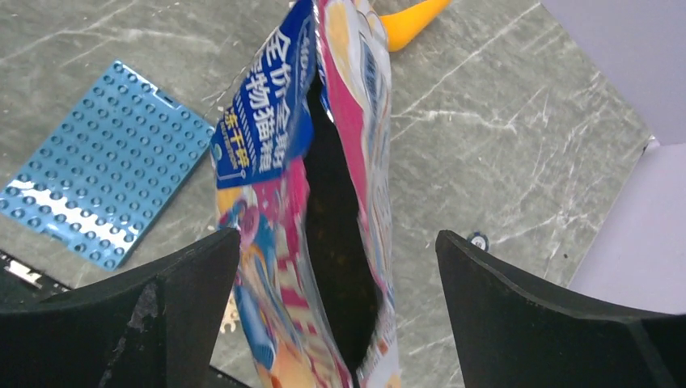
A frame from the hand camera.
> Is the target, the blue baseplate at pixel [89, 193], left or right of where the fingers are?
Easy: left.
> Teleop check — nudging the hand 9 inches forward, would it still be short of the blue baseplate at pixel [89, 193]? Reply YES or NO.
NO.
